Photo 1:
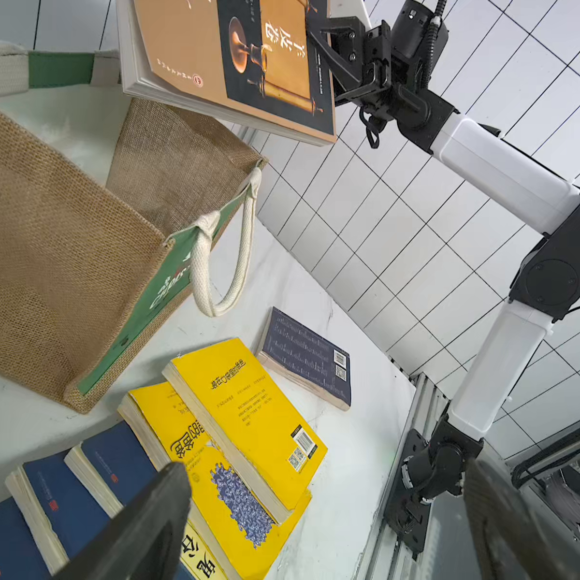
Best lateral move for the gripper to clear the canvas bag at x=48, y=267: right.
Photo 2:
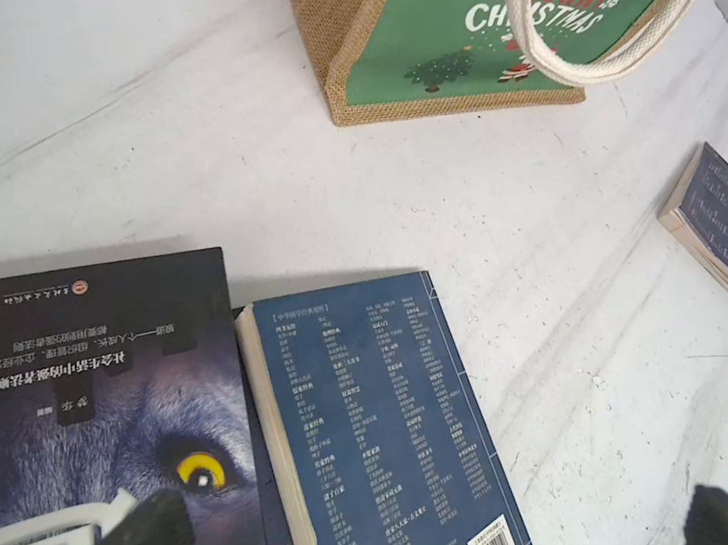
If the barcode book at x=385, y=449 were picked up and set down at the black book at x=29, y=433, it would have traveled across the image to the left.
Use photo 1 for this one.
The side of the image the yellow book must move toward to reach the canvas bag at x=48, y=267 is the left.
